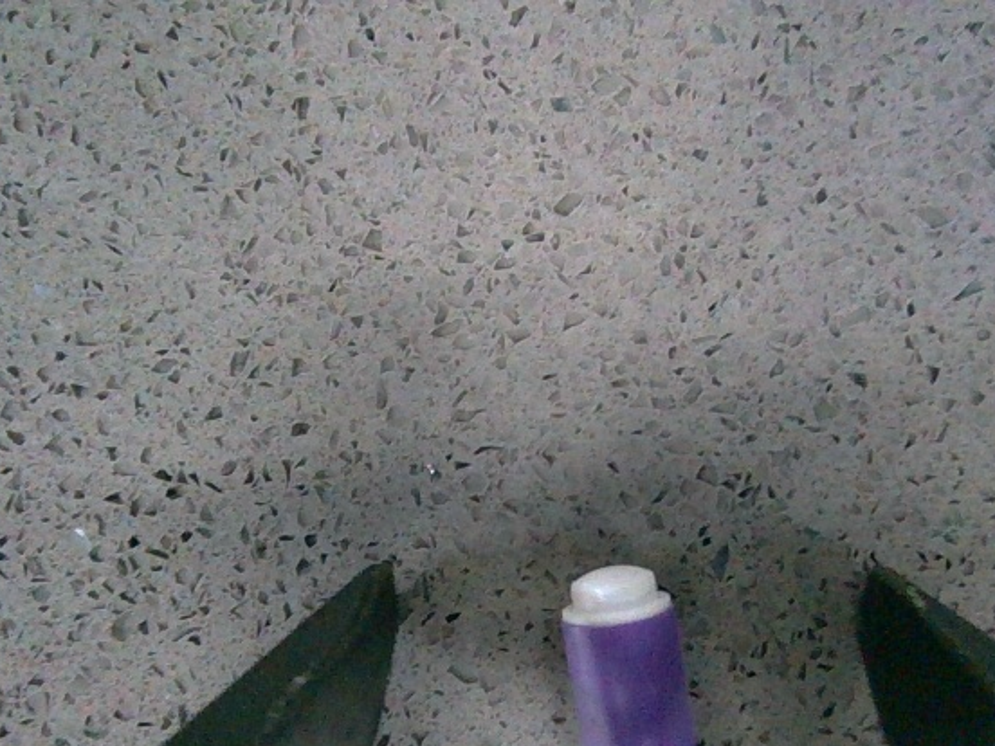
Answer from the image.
In camera coordinates, the purple pen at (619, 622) has a depth of 9.2 centimetres.
